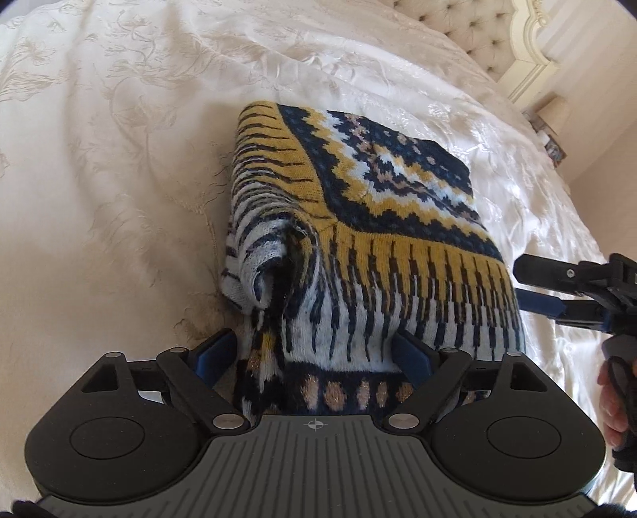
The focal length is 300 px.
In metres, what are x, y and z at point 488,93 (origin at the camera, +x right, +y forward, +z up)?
(0.753, 0.959, 0.749)

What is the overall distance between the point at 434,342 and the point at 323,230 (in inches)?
3.17

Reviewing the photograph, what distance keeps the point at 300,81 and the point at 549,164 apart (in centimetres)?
129.9

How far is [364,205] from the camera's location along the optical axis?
0.173 metres

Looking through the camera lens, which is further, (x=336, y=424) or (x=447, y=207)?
(x=447, y=207)

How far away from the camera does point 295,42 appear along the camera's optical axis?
1.218ft

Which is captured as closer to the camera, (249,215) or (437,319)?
(249,215)

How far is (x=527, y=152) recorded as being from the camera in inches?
30.57

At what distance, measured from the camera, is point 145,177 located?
148 mm

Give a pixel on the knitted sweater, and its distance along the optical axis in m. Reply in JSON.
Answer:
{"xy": [350, 222], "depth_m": 0.159}

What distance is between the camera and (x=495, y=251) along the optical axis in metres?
0.195

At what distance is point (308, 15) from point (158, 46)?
51.8cm

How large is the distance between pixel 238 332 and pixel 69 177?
136 millimetres

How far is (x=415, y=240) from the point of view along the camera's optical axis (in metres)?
0.170

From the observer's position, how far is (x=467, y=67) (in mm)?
966

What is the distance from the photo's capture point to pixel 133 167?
146 millimetres

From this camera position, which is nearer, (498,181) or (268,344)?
(268,344)

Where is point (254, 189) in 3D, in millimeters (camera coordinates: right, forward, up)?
(-28, 132, 35)

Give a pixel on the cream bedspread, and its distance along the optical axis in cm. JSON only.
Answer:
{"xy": [119, 159], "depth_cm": 14.3}
